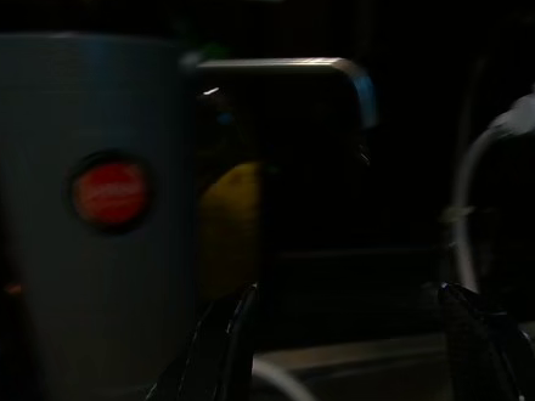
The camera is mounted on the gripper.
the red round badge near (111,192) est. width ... 4 cm
